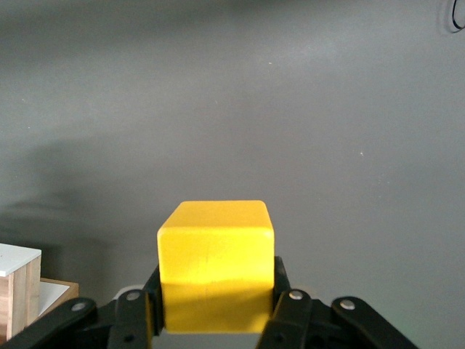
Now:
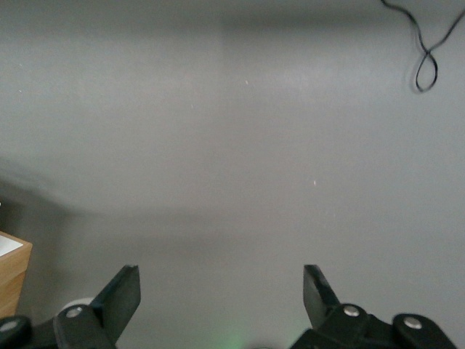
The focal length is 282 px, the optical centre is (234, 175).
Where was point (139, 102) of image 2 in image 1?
[158, 110]
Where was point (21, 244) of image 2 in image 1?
[68, 286]
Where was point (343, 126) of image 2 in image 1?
[381, 87]
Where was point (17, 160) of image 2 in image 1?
[42, 201]
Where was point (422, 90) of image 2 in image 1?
[460, 28]
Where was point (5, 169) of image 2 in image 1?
[32, 212]
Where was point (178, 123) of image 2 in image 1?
[205, 124]
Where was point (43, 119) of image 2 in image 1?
[60, 152]
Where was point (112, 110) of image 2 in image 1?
[132, 125]
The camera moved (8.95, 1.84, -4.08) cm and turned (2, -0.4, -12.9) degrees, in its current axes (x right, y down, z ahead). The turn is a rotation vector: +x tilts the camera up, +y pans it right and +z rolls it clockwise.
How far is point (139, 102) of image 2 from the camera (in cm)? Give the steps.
Same point in image 1: (158, 110)
Lens distortion: small
With the camera's turn undone = (158, 110) rotated by (-2, 0.4, 12.9) degrees = (176, 105)
Shift in x = 176 - 139 = 37 px
Pixels from centre = 176 - 234 = -58 px
Depth = (focal length × move right - pixels from centre × move ahead) / shift = (282 × 8.95 - (-58) × (-4.08)) / 37 = (2523.9 - 236.64) / 37 = 2287.26 / 37 = 61.8 cm
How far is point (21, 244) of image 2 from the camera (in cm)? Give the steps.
Same point in image 1: (68, 286)
Lens distortion: small
With the camera's turn undone = (68, 286) rotated by (-2, 0.4, 12.9) degrees = (47, 257)
Shift in x = 47 - 21 = 26 px
Pixels from centre = 47 - 234 = -187 px
Depth = (focal length × move right - pixels from centre × move ahead) / shift = (282 × 8.95 - (-187) × (-4.08)) / 26 = (2523.9 - 762.96) / 26 = 1760.94 / 26 = 67.7 cm
